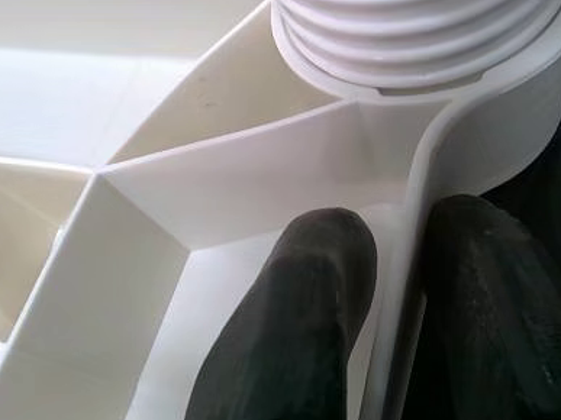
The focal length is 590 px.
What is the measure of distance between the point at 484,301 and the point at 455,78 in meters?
0.037

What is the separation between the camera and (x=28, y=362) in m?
0.118

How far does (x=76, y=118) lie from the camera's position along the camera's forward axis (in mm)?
194

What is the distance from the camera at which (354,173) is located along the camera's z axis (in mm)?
118

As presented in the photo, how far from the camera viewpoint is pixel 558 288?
6.5 cm

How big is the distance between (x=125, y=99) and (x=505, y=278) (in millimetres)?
148

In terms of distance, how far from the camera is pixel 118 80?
195mm

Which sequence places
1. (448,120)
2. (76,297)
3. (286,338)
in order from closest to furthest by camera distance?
(286,338) < (448,120) < (76,297)

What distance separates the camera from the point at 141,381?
143 millimetres

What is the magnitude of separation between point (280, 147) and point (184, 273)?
54 mm

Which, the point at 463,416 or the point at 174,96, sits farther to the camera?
the point at 174,96

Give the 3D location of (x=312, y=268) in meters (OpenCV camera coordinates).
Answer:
(0.004, 0.007, 0.073)

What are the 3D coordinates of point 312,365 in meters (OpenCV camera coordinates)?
(0.003, 0.016, 0.061)

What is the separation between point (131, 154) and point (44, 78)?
9.5cm

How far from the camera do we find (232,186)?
0.419 ft

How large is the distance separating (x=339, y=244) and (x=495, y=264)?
21 mm

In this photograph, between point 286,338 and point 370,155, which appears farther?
point 370,155

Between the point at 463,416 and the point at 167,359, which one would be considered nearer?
the point at 463,416

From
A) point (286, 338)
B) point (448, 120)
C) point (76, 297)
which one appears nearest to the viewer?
point (286, 338)

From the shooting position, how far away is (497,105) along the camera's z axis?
90mm

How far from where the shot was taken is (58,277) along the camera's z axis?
0.123 meters

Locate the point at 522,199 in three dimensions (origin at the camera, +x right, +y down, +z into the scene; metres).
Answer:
(0.055, -0.002, 0.131)

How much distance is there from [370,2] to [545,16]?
2.8 centimetres
